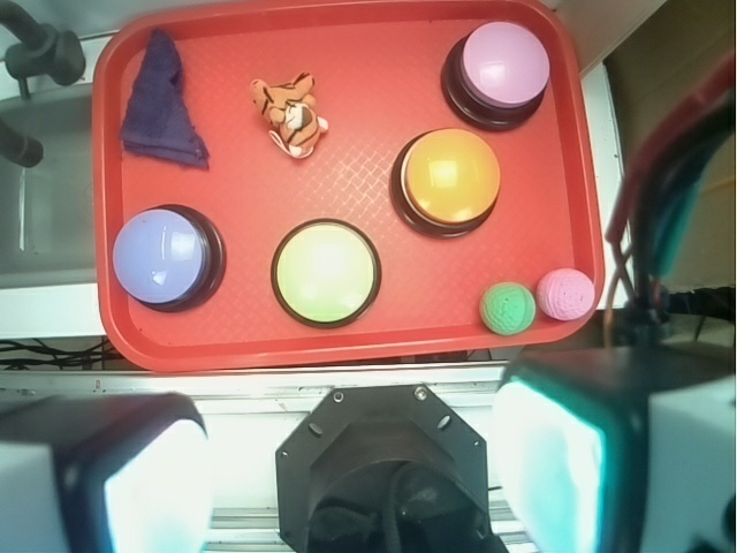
depth from camera for the surface at x=582, y=258
No need to be exact.
Answer:
~306 millimetres
Work out how far the surface at x=108, y=332 is from the camera's viewpoint. No need to be exact.
Answer:
~298 millimetres
I want to know how far the surface at x=106, y=152 is from the surface at x=104, y=381. No need to be exact.
Answer:
~192 millimetres
How far off is the surface at x=106, y=152 from whoever took this picture? No need to be exact.
Answer:
~301 millimetres
Depth to the surface at x=139, y=182, please. No need to be exact.
Answer:
~309 millimetres
